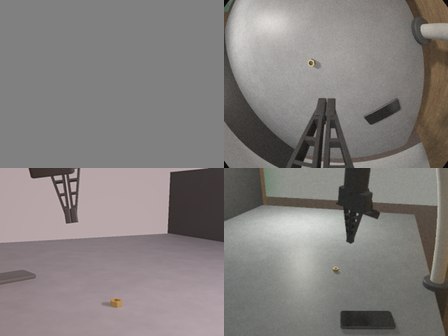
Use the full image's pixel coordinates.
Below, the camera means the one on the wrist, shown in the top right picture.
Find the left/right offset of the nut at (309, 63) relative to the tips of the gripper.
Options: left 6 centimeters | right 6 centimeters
left 6 centimeters
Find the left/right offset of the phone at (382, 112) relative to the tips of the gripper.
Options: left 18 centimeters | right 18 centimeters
right 18 centimeters
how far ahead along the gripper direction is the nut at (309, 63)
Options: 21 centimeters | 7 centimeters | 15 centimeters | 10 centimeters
15 centimeters
